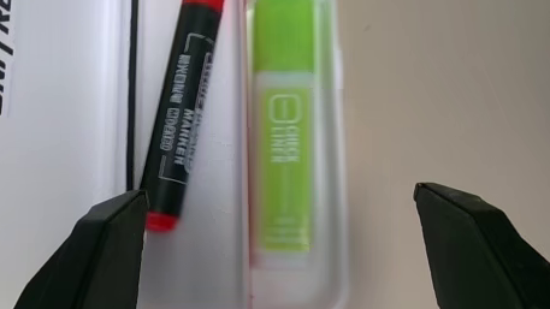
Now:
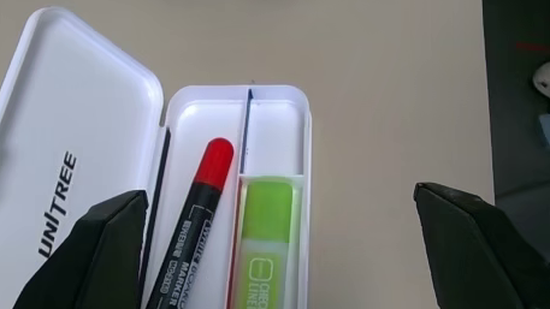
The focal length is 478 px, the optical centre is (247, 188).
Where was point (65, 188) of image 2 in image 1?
[5, 16]
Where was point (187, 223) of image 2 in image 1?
[183, 57]
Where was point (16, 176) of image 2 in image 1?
out of view
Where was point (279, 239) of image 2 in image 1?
[304, 69]
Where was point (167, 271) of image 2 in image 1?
[166, 121]
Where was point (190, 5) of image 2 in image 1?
out of view
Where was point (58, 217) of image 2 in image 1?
[2, 57]
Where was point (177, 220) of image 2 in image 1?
[169, 53]
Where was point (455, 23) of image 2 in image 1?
out of view
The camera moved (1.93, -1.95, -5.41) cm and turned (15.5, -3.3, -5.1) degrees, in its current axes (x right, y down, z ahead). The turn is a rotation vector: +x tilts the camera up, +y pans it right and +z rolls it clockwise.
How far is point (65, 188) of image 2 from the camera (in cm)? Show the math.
Same point in image 1: (5, 16)
Lens distortion: small
Corrected for the turn = (5, 16) rotated by (-15.5, 3.3, 5.1) degrees = (61, 137)
Shift in y = 137 - 188 = -51 px
Pixels from centre = 137 - 188 = -51 px
Depth = (focal length * move down - pixels from centre * move ahead) / shift = (478 * (-1.95) - (-51) * (-5.41)) / (-51) = (-932.1 - 275.91) / (-51) = -1208.01 / (-51) = 23.7 cm
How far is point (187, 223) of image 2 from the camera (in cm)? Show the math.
Same point in image 1: (183, 57)
Lens distortion: small
Corrected for the turn = (183, 57) rotated by (-15.5, 3.3, 5.1) degrees = (219, 186)
Shift in y = 186 - 223 = -37 px
Pixels from centre = 186 - 188 = -2 px
Depth = (focal length * move down - pixels from centre * move ahead) / shift = (478 * (-1.95) - (-2) * (-5.41)) / (-37) = (-932.1 - 10.82) / (-37) = -942.92 / (-37) = 25.5 cm
